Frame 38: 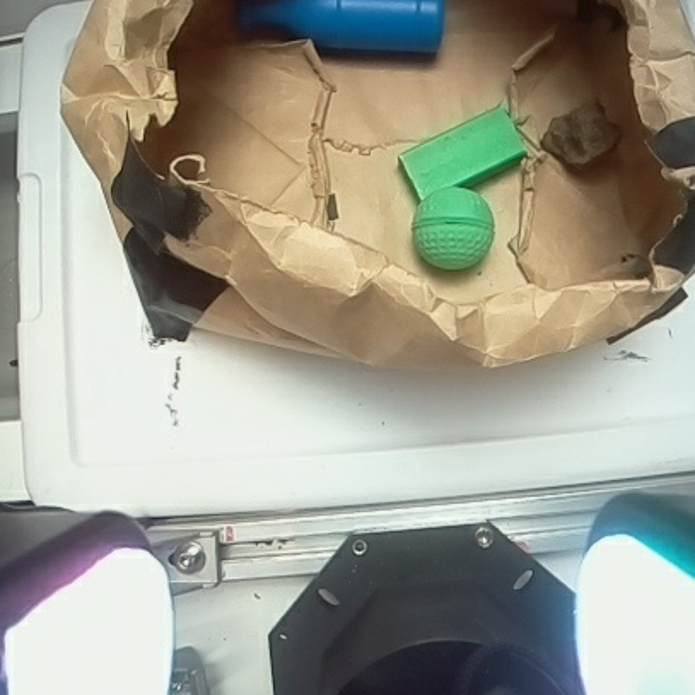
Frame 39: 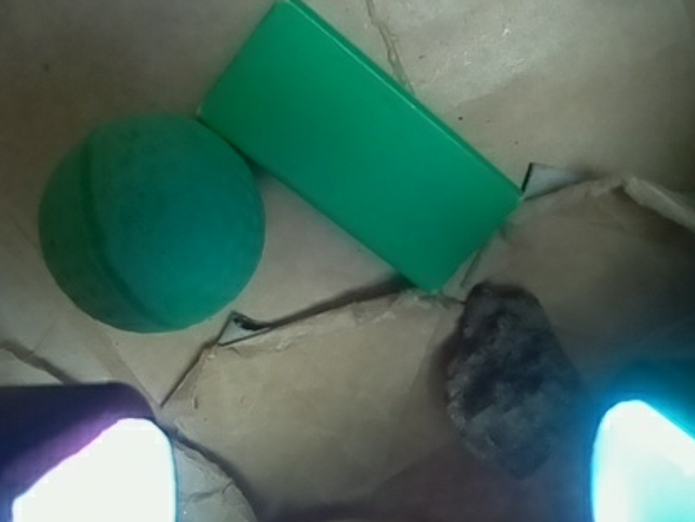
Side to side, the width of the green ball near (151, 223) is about 3.8 centimetres.
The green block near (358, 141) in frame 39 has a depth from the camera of 10.7 centimetres.
